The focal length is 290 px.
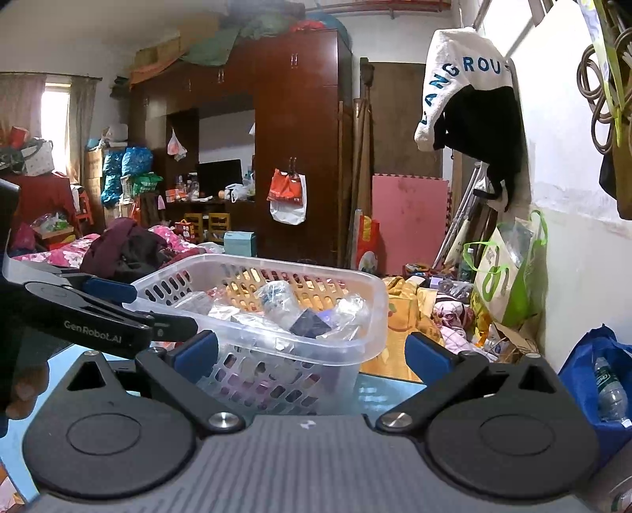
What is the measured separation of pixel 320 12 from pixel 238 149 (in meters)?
1.800

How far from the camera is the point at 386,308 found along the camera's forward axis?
0.296 metres

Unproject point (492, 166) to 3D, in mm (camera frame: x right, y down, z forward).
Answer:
(740, -402, 1000)

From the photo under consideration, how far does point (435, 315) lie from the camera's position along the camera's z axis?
973mm

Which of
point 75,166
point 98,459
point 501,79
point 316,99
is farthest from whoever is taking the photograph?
point 75,166

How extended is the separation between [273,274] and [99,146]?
145.25 inches

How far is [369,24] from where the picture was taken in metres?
2.290

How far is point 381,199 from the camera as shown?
269.4 centimetres

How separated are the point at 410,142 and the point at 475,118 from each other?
5.621 ft

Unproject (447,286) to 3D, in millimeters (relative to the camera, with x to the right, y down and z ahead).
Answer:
(642, 107, 1297)

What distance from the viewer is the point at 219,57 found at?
2305 millimetres

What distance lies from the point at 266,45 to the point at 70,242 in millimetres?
2634

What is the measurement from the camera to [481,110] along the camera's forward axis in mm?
940

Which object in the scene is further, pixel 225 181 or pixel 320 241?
pixel 225 181

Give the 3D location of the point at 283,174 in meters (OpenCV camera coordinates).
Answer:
(-0.249, -0.768, 2.446)

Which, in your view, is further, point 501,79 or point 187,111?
point 187,111

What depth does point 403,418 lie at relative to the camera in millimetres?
58

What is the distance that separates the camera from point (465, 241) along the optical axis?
1.587 metres

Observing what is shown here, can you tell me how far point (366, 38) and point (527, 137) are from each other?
236.6 centimetres

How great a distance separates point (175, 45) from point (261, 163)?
1.928 meters

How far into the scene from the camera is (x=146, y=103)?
2.743m

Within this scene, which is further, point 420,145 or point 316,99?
point 316,99

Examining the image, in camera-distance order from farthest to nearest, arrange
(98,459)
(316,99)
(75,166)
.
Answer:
(75,166) → (316,99) → (98,459)
